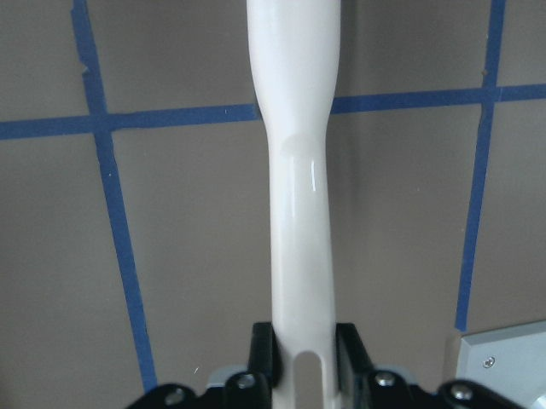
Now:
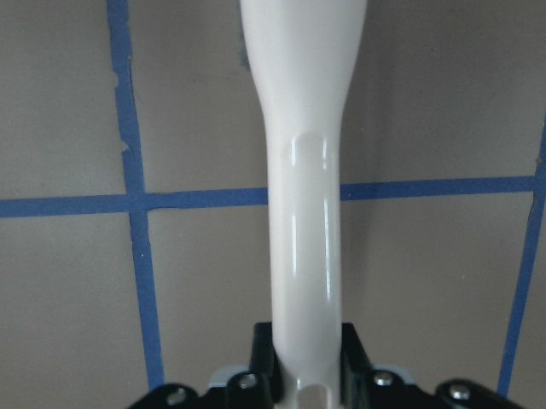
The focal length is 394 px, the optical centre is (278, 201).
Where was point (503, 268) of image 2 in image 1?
[457, 181]
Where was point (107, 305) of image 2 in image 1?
[81, 225]
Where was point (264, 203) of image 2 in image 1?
[223, 121]
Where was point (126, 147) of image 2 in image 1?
[86, 69]
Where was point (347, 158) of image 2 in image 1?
hidden
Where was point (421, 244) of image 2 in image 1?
[375, 158]
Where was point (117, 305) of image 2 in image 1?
[90, 224]
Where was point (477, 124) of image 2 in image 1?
[422, 37]
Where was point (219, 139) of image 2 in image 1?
[174, 58]
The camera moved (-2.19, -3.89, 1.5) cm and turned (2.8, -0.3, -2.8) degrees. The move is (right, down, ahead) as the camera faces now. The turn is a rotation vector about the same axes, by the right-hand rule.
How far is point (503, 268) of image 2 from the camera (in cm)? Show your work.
Match in image 1: (457, 181)
Lens distortion: small
Without the rotation = (457, 181) rotated by (-2.8, 0.3, 2.8) degrees = (460, 209)
Disparity in y = 209 - 268 = -59 px
Pixels from centre = 209 - 201 = 8 px
Depth = (focal length * move down - pixels from centre * move ahead) / disparity = (394 * (-3.89) - 8 * 1.5) / (-59) = (-1532.66 - 12) / (-59) = -1544.66 / (-59) = 26.2 cm
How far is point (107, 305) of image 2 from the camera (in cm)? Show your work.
Match in image 1: (81, 225)
Lens distortion: small
Without the rotation = (81, 225) rotated by (-2.8, 0.3, 2.8) degrees = (81, 235)
Disparity in y = 235 - 305 = -70 px
Pixels from centre = 235 - 201 = 34 px
Depth = (focal length * move down - pixels from centre * move ahead) / disparity = (394 * (-3.89) - 34 * 1.5) / (-70) = (-1532.66 - 51) / (-70) = -1583.66 / (-70) = 22.6 cm
